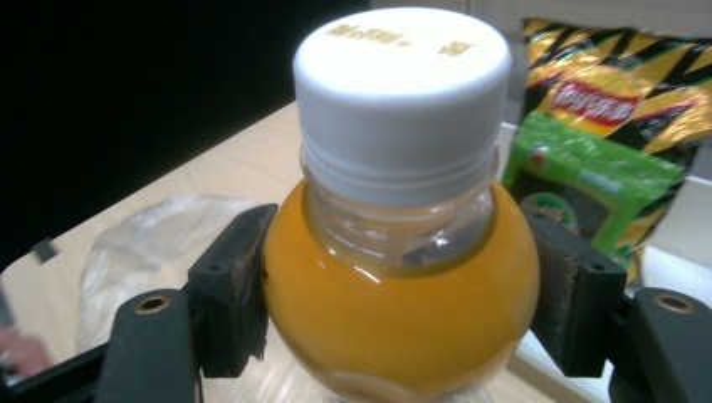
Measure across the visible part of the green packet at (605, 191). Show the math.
Actual size ≈ 12.3 cm
Edge pixels: (513, 142), (656, 218)
Size in the image = √((656 − 513)² + (218 − 142)²) = 162 px
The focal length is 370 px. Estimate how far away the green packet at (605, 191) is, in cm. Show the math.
Distance = focal length × actual size / size in the image = 370 × 12.3 / 162 = 28.1 cm
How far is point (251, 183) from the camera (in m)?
0.523
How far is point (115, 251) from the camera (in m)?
0.298
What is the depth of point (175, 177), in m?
0.557
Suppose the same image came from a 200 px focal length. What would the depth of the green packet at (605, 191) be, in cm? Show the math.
Distance = focal length × actual size / size in the image = 200 × 12.3 / 162 = 15.2 cm
